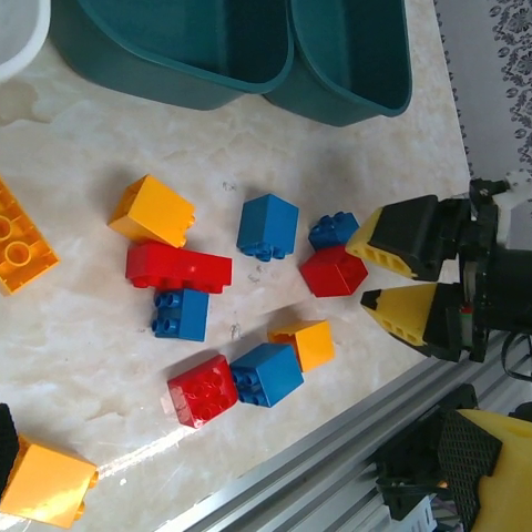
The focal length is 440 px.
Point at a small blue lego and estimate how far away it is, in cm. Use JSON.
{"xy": [181, 318], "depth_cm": 27.0}
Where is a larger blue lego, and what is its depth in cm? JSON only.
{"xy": [267, 374], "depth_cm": 30.6}
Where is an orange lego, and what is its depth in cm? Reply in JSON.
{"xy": [8, 246], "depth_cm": 22.4}
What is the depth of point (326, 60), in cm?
43.3
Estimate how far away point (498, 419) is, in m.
0.08
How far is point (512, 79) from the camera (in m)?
0.62
